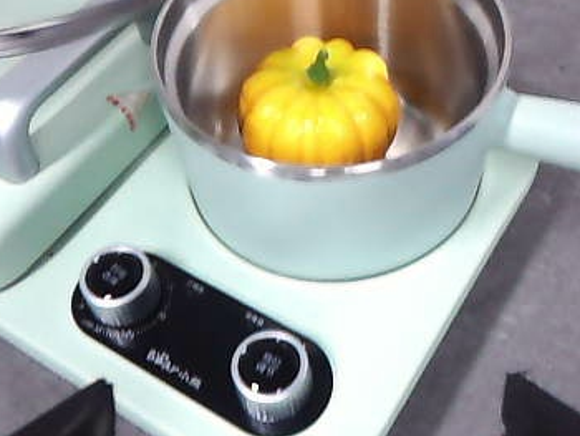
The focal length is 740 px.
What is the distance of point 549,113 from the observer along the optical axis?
0.320m

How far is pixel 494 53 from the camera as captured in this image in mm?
318

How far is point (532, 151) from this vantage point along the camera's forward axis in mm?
328

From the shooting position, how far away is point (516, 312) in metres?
0.399

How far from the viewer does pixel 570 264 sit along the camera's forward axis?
16.26 inches

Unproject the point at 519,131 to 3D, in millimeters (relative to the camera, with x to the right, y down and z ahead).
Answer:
(100, -38, 324)

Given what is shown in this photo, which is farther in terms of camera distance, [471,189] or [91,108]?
[91,108]

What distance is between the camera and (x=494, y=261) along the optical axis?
1.372ft

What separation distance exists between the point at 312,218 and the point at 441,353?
128 millimetres

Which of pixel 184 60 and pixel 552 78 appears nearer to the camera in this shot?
pixel 184 60

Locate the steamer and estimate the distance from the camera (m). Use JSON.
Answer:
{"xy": [335, 218], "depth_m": 0.307}

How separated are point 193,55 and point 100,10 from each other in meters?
0.048

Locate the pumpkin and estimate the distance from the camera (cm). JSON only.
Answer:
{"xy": [319, 101], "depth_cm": 35.3}

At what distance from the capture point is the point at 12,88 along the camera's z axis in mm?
343

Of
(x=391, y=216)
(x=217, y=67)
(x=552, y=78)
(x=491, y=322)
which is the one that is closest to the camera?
(x=391, y=216)

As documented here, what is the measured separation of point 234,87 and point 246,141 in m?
0.030

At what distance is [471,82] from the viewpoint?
0.333 metres

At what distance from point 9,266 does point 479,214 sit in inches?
9.00

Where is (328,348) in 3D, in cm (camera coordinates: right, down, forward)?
(1.8, 5.9, 33.5)
